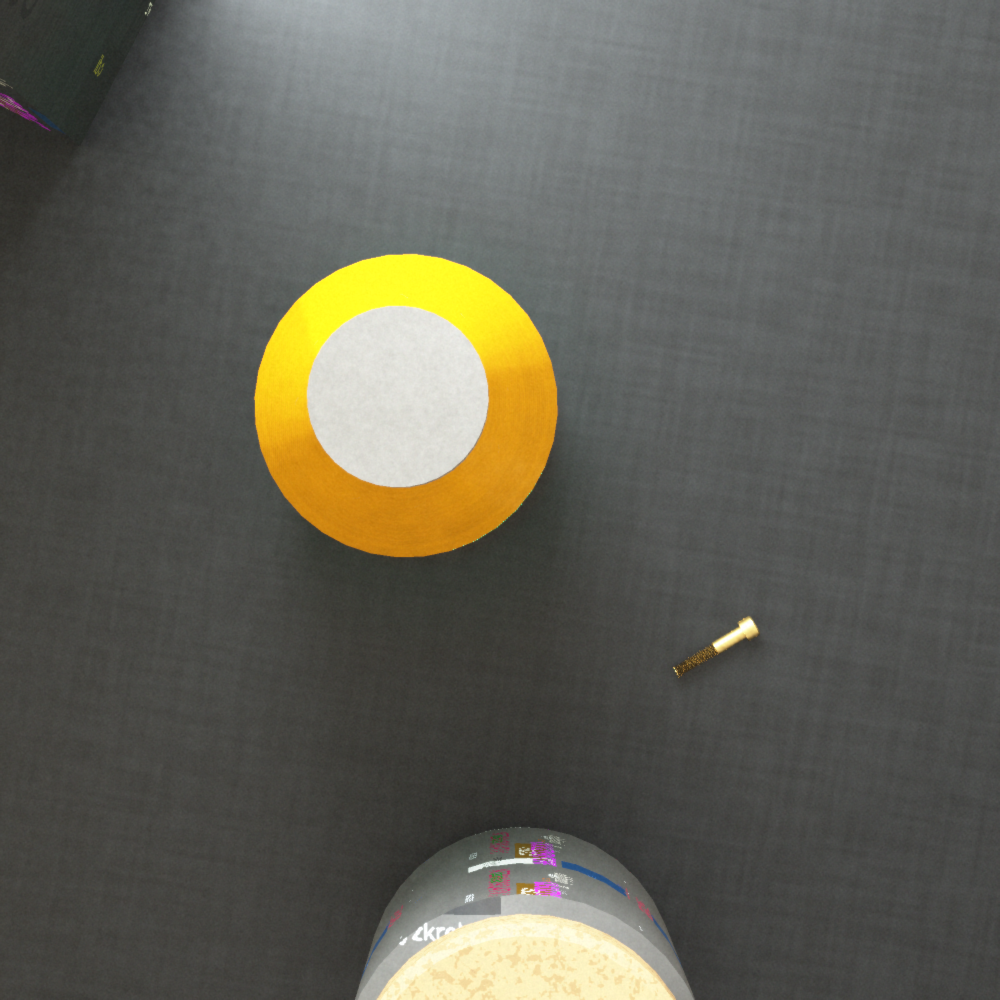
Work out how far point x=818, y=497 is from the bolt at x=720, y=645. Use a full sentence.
A straight line from point x=818, y=497 to the bolt at x=720, y=645 would be 4 centimeters long.
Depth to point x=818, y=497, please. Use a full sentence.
The depth at point x=818, y=497 is 68 centimeters.
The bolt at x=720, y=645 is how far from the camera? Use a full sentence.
The z-distance from the camera to the bolt at x=720, y=645 is 67 centimeters.
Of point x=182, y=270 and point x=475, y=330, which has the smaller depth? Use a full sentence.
Of point x=182, y=270 and point x=475, y=330, the shallower in depth is point x=475, y=330.
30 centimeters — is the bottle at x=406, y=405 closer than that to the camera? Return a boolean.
false
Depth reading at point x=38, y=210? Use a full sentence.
Point x=38, y=210 lies at roughly 68 centimeters from the camera.
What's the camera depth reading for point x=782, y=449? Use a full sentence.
Point x=782, y=449 sits 68 centimeters from the camera.
